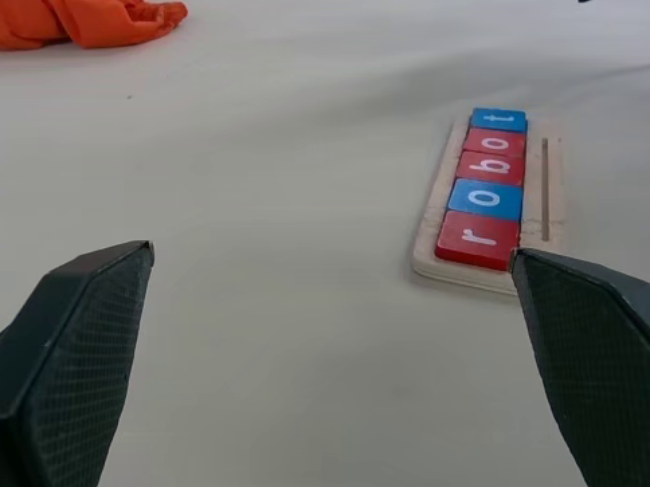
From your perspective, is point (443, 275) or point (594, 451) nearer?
point (594, 451)

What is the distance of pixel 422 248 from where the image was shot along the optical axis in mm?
226

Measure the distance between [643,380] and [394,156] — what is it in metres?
0.251

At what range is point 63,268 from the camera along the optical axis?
0.246 feet

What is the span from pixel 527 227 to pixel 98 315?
0.205 meters

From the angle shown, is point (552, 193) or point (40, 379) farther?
point (552, 193)

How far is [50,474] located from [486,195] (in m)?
0.226

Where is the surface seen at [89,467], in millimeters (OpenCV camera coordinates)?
(-32, 30, 70)

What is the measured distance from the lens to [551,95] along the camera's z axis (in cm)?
37.2

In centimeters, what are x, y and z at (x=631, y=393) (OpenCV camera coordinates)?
(3.9, 1.9, 6.9)

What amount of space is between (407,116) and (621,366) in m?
0.299

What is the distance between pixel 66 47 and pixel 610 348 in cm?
57.3

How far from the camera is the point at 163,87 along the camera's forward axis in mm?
408

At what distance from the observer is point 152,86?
412 mm

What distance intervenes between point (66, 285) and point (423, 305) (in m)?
0.159

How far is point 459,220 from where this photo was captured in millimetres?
234

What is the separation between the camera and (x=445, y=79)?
1.316ft

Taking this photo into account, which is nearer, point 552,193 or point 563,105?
point 552,193

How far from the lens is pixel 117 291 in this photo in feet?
0.267

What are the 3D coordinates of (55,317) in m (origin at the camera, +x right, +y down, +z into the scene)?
(-0.034, 0.009, 0.064)

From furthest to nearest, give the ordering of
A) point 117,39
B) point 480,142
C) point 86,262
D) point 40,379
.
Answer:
1. point 117,39
2. point 480,142
3. point 86,262
4. point 40,379

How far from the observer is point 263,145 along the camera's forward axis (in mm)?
321

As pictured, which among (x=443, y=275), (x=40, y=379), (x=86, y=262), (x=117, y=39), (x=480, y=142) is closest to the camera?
(x=40, y=379)
